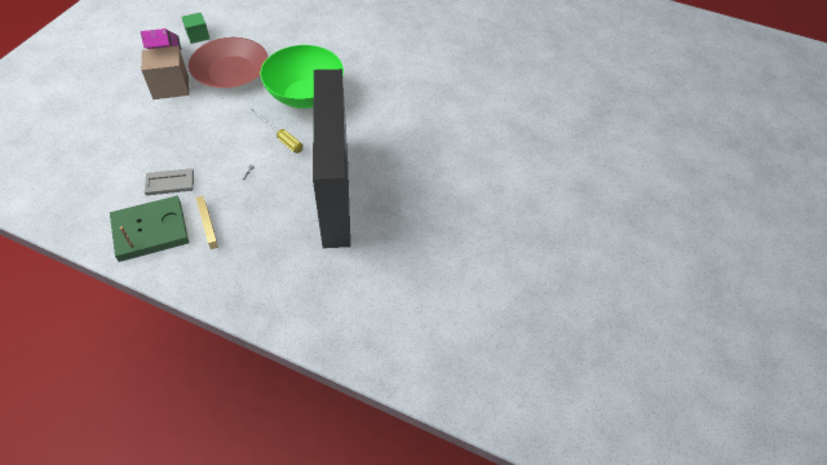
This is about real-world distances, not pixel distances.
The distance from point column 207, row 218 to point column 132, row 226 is 0.109m.
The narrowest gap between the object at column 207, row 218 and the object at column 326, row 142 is 0.154m.
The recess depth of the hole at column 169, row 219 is 0.005m.
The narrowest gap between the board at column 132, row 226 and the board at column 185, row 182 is 0.019m.
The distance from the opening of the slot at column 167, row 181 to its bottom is 0.004m.
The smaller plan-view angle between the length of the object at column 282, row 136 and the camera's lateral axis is 45 degrees.
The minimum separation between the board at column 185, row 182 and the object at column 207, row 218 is 0.031m.
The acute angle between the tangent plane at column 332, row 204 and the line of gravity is 0 degrees.
